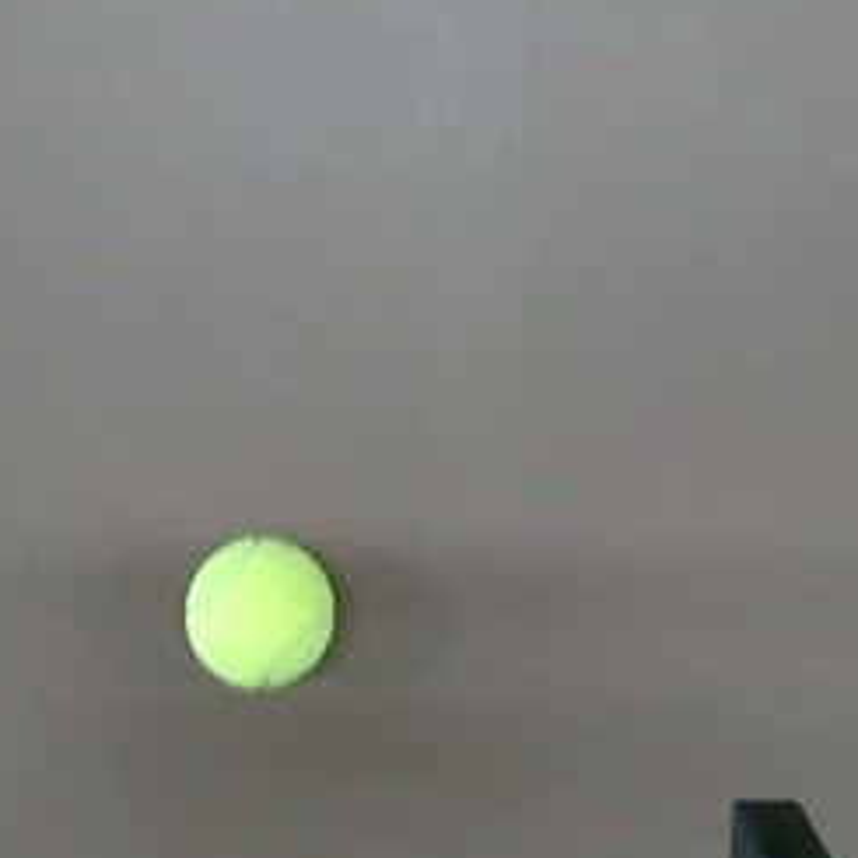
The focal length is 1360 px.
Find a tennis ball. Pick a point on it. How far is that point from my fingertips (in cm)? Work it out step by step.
Where the fingertips would meet: at (335, 822), depth ≈ 16.4 cm
Tennis ball: at (260, 614), depth ≈ 58.9 cm
Forward = object depth - fingertip depth = 58.9 - 16.4 = 42.5 cm
Right of the fingertips ≈ -5.9 cm
Down from the fingertips ≈ 7.0 cm
Total distance = √(forward² + right² + down²) = √(42.5² + (-5.9)² + 7.0²) = 43.5 cm
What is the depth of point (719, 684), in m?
0.641
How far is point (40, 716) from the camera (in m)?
0.644
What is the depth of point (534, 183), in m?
0.627
